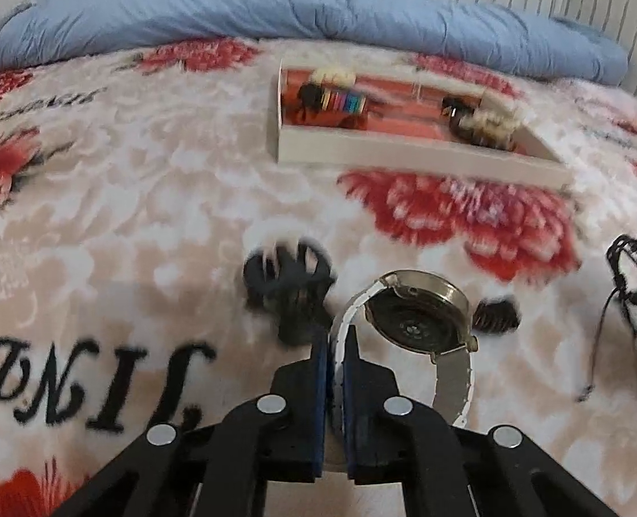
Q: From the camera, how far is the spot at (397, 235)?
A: 25.3 cm
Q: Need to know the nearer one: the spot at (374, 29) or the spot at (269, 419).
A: the spot at (269, 419)
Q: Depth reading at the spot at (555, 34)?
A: 72.1 cm
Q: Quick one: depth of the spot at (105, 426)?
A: 13.0 cm
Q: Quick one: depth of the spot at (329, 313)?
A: 19.8 cm
